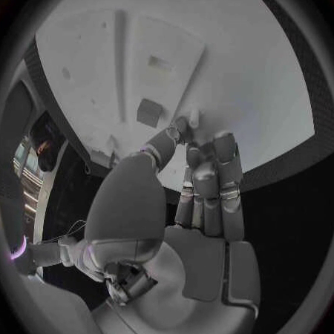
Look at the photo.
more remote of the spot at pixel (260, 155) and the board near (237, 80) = spot at pixel (260, 155)
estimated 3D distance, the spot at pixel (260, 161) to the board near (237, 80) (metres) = 0.121
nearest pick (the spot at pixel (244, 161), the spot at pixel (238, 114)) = spot at pixel (238, 114)
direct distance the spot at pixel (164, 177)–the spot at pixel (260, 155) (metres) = 0.202
